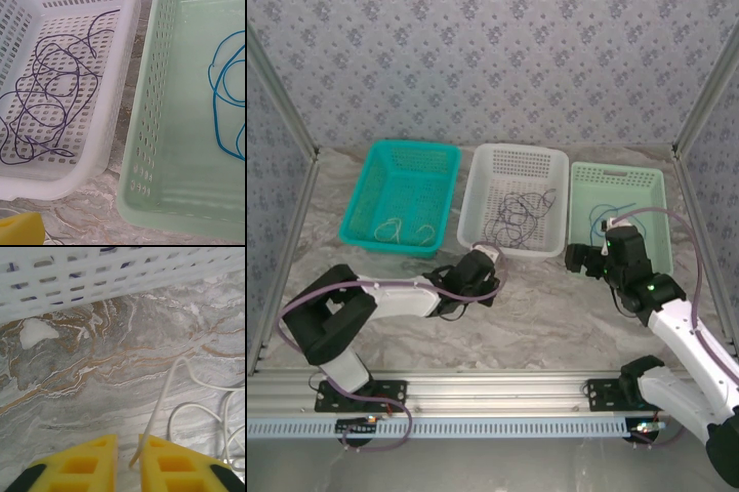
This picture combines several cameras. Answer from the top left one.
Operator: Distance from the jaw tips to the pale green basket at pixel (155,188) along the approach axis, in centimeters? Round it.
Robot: 12cm ahead.
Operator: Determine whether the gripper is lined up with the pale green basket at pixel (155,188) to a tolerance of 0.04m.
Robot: No
